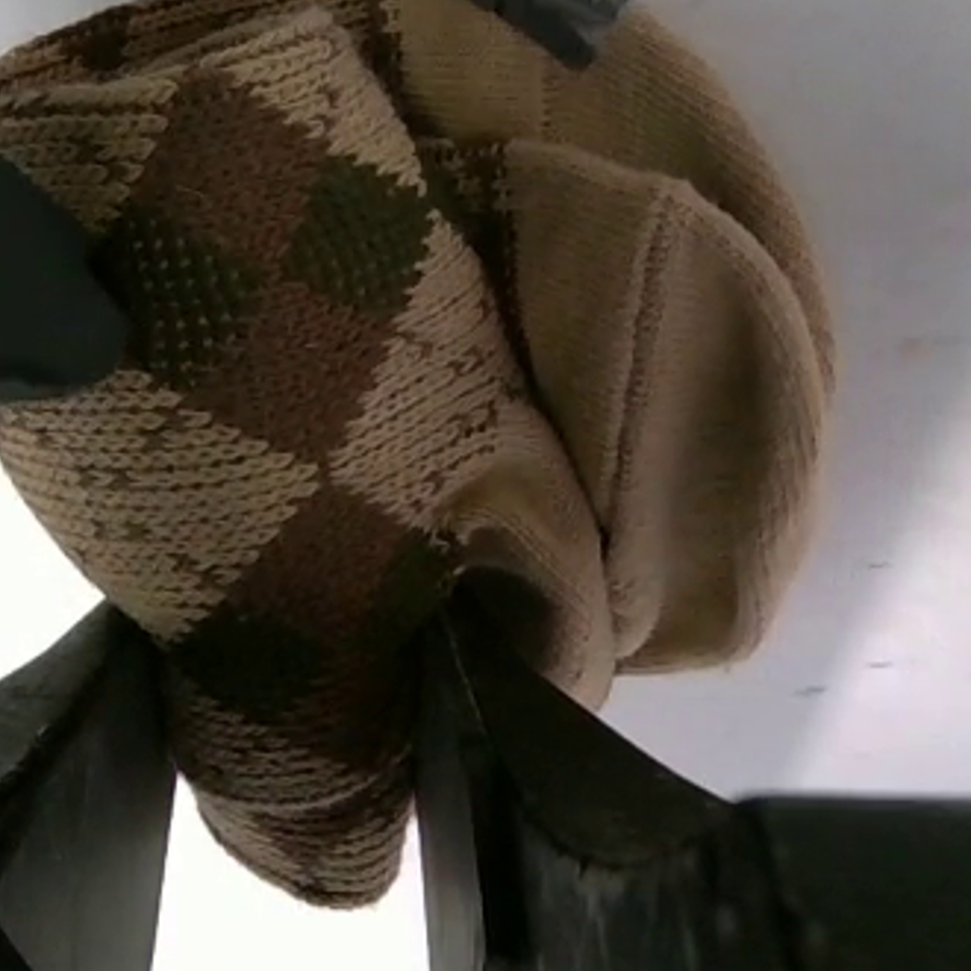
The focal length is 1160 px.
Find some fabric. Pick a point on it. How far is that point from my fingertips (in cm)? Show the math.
Where the fingertips would meet: at (300, 582), depth ≈ 14.9 cm
Fabric: at (478, 313), depth ≈ 11.3 cm
Ahead = object depth - fingertip depth = 11.3 - 14.9 = -3.6 cm
Right of the fingertips ≈ 1.9 cm
Down from the fingertips ≈ -3.1 cm
Straight-line distance = √(ahead² + right² + down²) = √((-3.6)² + 1.9² + (-3.1)²) = 5.1 cm
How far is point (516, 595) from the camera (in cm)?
12.3
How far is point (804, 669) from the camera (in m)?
0.146
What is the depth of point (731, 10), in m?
0.107
